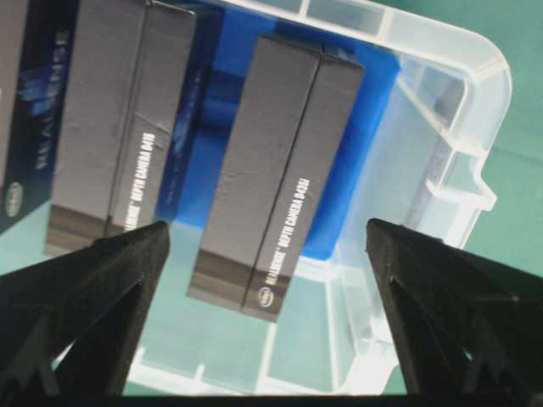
(1) What would you say the width of the black box at column 283, row 67 is?
Solution: 3.0 cm
(2) How long is the black box at column 283, row 67 please?
Solution: 14.1 cm
(3) Report the depth value at the black box at column 283, row 67.
Solution: 25.6 cm
